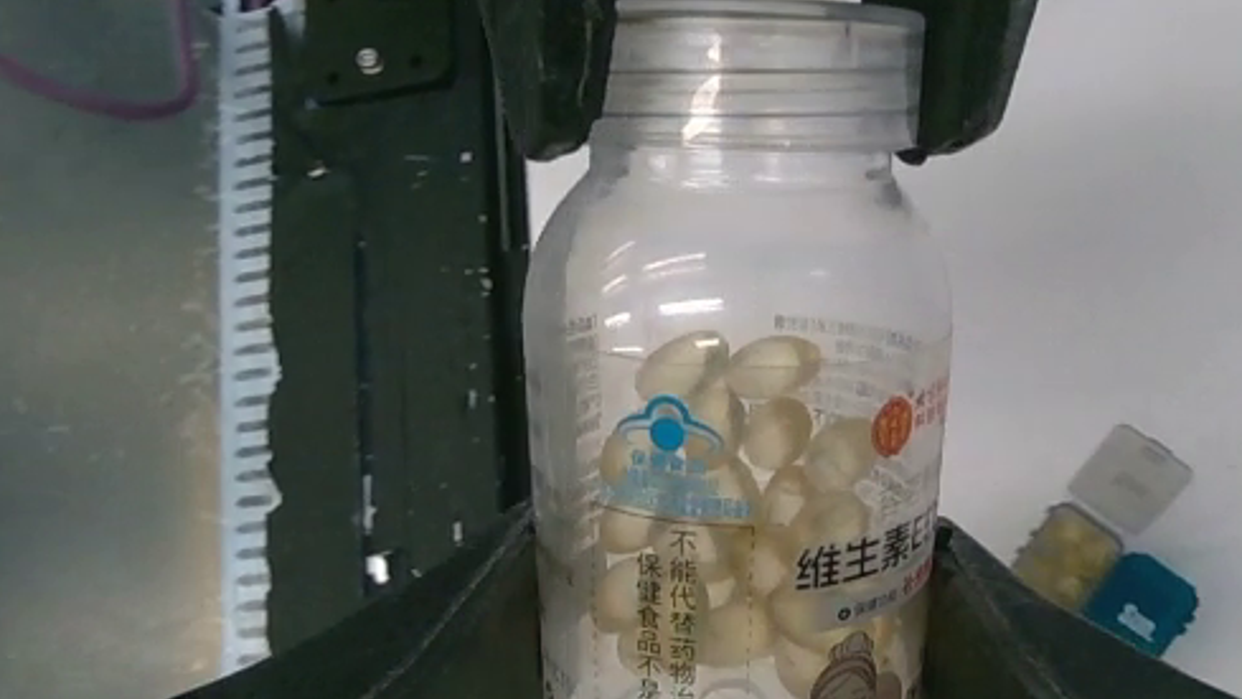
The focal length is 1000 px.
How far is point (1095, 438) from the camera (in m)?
0.358
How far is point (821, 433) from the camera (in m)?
0.101
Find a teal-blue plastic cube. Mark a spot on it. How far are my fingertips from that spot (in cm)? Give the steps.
Where the fingertips would meet: pixel (734, 533), depth ≈ 14.9 cm
Teal-blue plastic cube: pixel (1146, 603), depth ≈ 32.7 cm
Ahead = object depth - fingertip depth = 32.7 - 14.9 = 17.8 cm
Right of the fingertips ≈ 13.3 cm
Down from the fingertips ≈ 4.5 cm
Straight-line distance = √(ahead² + right² + down²) = √(17.8² + 13.3² + 4.5²) = 22.7 cm
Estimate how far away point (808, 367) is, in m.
0.099
